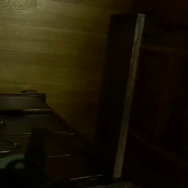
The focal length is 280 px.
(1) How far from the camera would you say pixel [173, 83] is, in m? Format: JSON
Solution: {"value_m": 1.065}
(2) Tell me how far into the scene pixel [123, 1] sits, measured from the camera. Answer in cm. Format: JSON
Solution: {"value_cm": 138.4}
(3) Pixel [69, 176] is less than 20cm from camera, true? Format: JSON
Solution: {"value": false}
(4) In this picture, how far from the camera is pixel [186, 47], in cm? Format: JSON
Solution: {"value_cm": 109.8}
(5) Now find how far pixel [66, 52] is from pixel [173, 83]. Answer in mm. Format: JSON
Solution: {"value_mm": 514}
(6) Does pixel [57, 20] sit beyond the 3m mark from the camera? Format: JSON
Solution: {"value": false}
